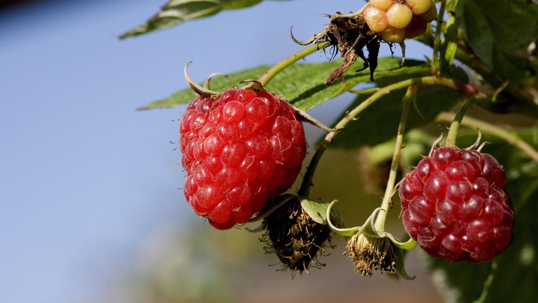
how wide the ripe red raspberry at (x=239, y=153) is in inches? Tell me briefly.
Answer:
About 0.7 inches across.
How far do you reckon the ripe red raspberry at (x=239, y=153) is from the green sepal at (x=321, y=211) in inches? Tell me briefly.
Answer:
Straight line: 0.6 inches.
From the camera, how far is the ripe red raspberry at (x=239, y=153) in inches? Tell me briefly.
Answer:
4.6 inches or so.
